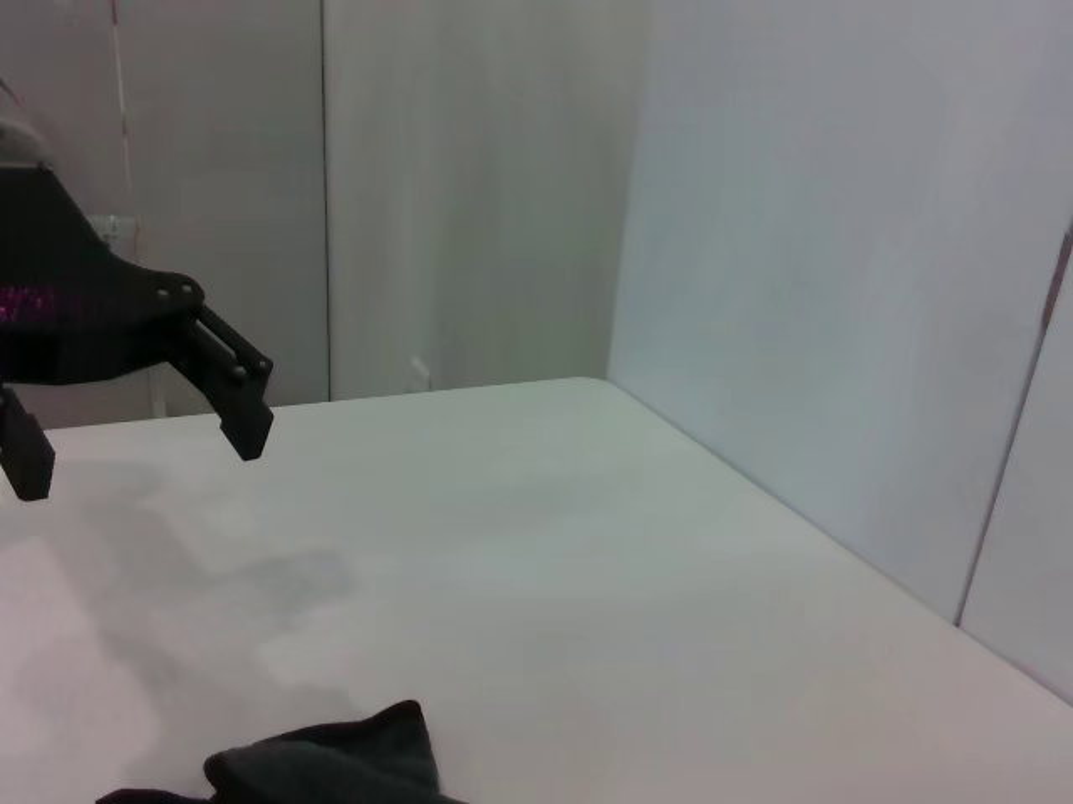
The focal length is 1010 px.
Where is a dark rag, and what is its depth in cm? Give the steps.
Location: (374, 761)
Edge pixels: (222, 752), (431, 752)
Size in the image = 431 − 222 = 209 px
Actual size ≈ 8.1 cm
Distance = focal length × actual size / size in the image = 1010 × 8.1 / 209 = 39.1 cm
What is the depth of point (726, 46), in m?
0.68
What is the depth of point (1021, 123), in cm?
49.3
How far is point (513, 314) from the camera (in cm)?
126.7
